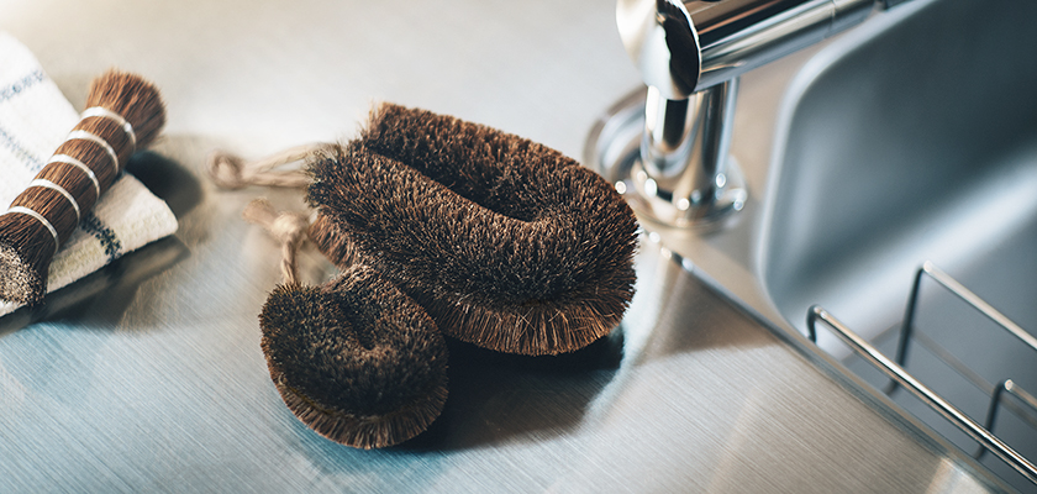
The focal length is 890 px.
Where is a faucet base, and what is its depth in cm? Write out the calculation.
Pixel: (640, 184)
Opposite edges: (591, 127), (726, 221)
Size in pixels = sqrt((726 - 591)^2 + (221 - 127)^2) = 165 px
Real size ≈ 5.5 cm
Depth = focal length * real size / size in pixels = 890 * 5.5 / 165 = 29.7 cm
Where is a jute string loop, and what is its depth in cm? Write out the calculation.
Pixel: (259, 169)
Opposite edges: (209, 172), (322, 145)
Size in pixels = sqrt((322 - 209)^2 + (172 - 145)^2) = 116 px
Real size ≈ 3.8 cm
Depth = focal length * real size / size in pixels = 890 * 3.8 / 116 = 29.2 cm
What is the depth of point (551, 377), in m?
0.251
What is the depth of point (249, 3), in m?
0.352
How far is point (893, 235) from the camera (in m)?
0.347
